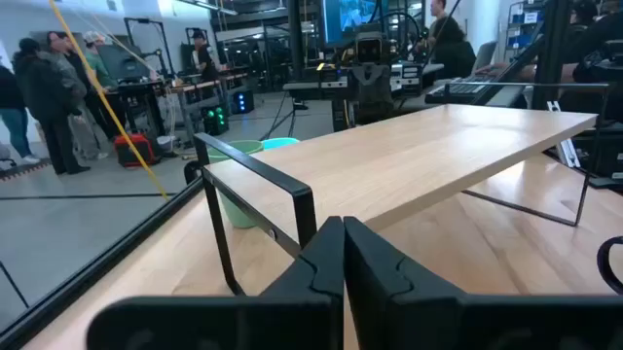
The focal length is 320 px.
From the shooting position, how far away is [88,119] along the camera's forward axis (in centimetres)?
433.4

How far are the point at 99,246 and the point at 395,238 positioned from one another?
8.325 feet

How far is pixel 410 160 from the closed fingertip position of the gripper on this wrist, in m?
0.186

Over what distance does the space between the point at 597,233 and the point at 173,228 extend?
0.596 metres

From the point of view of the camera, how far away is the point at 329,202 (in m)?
0.213

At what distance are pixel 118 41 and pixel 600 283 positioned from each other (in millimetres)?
5031

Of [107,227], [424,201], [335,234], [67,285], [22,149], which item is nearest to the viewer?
[335,234]

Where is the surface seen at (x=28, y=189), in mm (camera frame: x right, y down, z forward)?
(-3404, 129, 3716)

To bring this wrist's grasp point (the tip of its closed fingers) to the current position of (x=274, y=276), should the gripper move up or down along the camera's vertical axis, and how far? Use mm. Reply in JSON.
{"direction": "down", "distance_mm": 98}

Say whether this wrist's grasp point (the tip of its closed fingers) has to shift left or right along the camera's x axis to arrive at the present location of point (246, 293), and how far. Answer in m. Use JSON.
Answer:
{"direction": "left", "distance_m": 0.085}

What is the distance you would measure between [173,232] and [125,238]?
2.66 inches

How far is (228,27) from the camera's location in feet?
16.595

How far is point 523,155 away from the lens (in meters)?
0.277

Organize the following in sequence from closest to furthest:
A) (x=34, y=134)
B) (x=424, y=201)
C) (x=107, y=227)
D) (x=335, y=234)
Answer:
(x=335, y=234)
(x=424, y=201)
(x=107, y=227)
(x=34, y=134)

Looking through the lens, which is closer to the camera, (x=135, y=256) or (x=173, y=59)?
(x=135, y=256)

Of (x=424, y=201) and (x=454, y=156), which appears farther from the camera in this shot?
(x=454, y=156)

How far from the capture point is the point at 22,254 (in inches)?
89.60

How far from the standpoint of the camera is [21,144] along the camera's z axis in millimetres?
3958

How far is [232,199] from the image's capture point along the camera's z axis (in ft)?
0.826

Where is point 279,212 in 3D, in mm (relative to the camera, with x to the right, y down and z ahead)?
(-22, 22, 206)

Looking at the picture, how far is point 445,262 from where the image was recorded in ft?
1.205

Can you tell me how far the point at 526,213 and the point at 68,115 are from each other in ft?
15.394

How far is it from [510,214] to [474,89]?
615 mm

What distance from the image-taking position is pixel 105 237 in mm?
2389

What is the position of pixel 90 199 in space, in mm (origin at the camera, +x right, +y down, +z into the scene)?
(-2292, 221, 3193)

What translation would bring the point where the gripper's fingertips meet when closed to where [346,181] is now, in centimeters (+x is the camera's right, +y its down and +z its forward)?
(1.5, -1.7, 13.7)

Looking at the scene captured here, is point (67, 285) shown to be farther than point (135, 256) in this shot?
No
